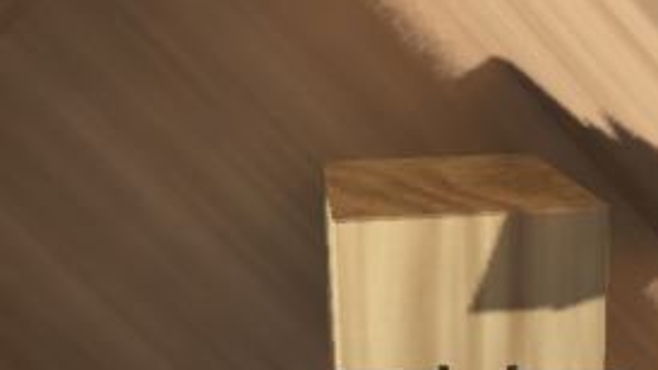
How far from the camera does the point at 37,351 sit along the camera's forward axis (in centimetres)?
16.0

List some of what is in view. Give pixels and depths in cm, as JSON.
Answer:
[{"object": "cube", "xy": [464, 277], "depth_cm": 11.7}, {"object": "bin", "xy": [116, 114], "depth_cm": 15.0}]

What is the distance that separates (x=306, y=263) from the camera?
6.22 inches

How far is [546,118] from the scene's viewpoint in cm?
15.3

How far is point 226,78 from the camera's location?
0.149m

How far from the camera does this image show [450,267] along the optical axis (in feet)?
0.382
